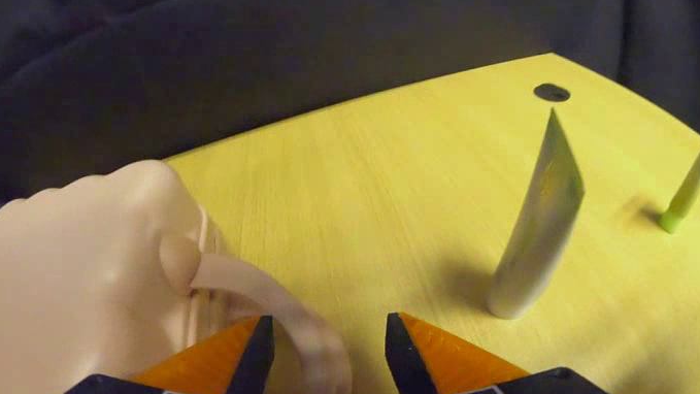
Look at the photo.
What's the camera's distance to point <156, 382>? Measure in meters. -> 0.075 meters
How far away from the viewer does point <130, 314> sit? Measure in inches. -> 4.5 inches
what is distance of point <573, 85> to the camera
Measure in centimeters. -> 39.0 centimeters
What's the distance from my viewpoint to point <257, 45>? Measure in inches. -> 13.2 inches
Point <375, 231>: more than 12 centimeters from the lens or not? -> yes
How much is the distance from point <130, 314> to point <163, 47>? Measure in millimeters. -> 333 millimeters
